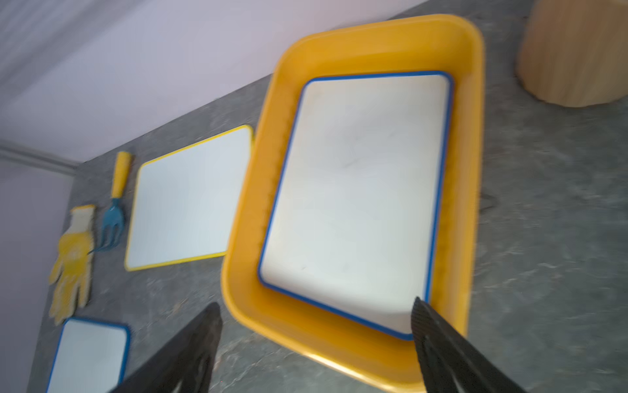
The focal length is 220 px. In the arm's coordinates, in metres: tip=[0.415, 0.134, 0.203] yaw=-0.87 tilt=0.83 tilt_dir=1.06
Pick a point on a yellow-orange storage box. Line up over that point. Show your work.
Yellow-orange storage box: at (250, 217)
Where the gripper would land: (372, 284)
Gap right in the picture ≈ -0.150 m
Gap up in the picture ≈ 0.075 m
Picture right, in the arm's axes = (cos(yaw), sin(yaw)) = (cos(-0.87), sin(-0.87)) = (0.645, -0.764)
Picture up, in the arm's axes = (-sin(yaw), cos(yaw)) = (0.764, 0.645)
Move = gap right × picture right + gap up × picture up = -0.150 × (0.645, -0.764) + 0.075 × (0.764, 0.645) = (-0.039, 0.163) m
New position = tip + move = (0.415, 0.134) + (-0.039, 0.163) = (0.376, 0.297) m
Distance to move = √((-0.039)² + 0.163²) = 0.168 m
Lined up before moving (within 0.02 m)? 0.168 ≥ 0.02, so no
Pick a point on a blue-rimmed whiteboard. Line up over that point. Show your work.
Blue-rimmed whiteboard: at (356, 204)
Where the gripper would land: (372, 284)
Gap right in the picture ≈ -0.014 m
Gap up in the picture ≈ 0.090 m
Picture right, in the arm's axes = (cos(yaw), sin(yaw)) = (cos(-0.87), sin(-0.87)) = (0.645, -0.764)
Picture up, in the arm's axes = (-sin(yaw), cos(yaw)) = (0.764, 0.645)
Move = gap right × picture right + gap up × picture up = -0.014 × (0.645, -0.764) + 0.090 × (0.764, 0.645) = (0.060, 0.069) m
New position = tip + move = (0.415, 0.134) + (0.060, 0.069) = (0.475, 0.203) m
Distance to move = √(0.060² + 0.069²) = 0.091 m
Lined up before moving (within 0.02 m)? 0.091 ≥ 0.02, so no
